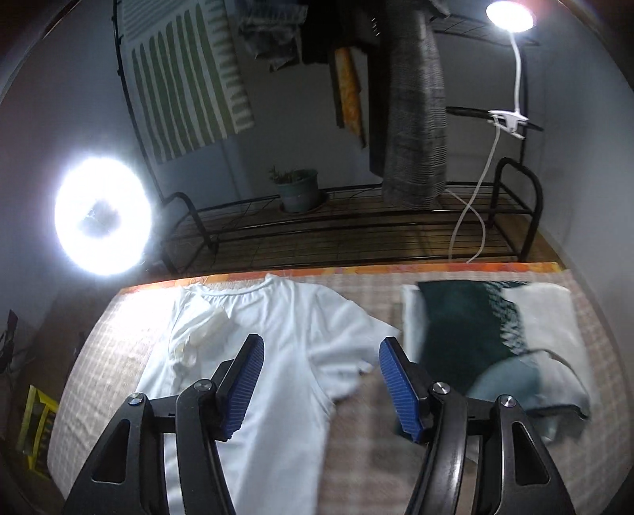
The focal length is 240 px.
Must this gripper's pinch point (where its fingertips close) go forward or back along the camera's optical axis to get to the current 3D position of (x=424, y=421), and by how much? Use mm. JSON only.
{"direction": "back", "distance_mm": 68}

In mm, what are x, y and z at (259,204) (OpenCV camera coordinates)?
(-245, -298, 973)

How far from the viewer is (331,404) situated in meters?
0.250

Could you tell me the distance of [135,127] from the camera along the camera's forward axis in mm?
618

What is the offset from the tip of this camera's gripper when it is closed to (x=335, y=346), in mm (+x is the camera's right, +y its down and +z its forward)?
(22, 56, 177)

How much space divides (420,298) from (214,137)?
77.1cm

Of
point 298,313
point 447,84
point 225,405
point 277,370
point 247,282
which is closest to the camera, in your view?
point 225,405

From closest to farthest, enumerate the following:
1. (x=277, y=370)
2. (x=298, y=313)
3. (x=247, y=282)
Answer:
(x=277, y=370) < (x=298, y=313) < (x=247, y=282)

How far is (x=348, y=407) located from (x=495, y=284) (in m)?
0.255

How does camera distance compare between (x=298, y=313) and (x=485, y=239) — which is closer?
(x=298, y=313)

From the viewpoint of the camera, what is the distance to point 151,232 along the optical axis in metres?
0.512

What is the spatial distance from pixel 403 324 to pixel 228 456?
0.961 feet

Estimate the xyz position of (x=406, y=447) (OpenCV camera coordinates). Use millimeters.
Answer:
(97, 189, 203)

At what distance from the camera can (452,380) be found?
0.694 ft

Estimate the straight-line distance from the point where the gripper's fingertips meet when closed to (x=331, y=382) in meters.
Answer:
0.168

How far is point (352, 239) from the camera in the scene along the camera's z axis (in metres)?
1.029

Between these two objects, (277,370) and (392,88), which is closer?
(277,370)

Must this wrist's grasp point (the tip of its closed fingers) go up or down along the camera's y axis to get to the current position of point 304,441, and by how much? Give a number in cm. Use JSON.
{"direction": "down", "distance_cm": 14.8}

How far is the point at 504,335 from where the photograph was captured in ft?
0.741

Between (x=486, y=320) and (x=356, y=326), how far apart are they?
17.6 centimetres

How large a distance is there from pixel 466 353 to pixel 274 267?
2.753 feet

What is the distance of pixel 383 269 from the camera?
0.412 meters

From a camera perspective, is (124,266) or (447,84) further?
(447,84)

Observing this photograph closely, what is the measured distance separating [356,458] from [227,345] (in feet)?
0.824

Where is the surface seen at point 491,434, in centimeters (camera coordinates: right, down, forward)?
(5.7, 5.2, 5.1)

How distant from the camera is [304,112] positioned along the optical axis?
1018 millimetres

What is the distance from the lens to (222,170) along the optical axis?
49.86 inches
